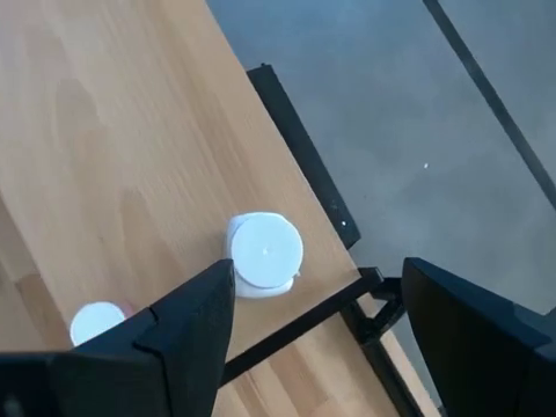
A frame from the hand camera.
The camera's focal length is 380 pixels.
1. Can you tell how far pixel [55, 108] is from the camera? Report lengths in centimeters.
27.3 centimeters
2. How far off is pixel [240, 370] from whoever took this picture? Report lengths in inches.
9.2 inches
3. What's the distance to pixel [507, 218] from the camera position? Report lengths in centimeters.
154.7 centimeters
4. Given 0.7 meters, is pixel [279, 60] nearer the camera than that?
No
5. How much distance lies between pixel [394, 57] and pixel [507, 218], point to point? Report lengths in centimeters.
83.2 centimeters
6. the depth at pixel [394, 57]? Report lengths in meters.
1.567 meters
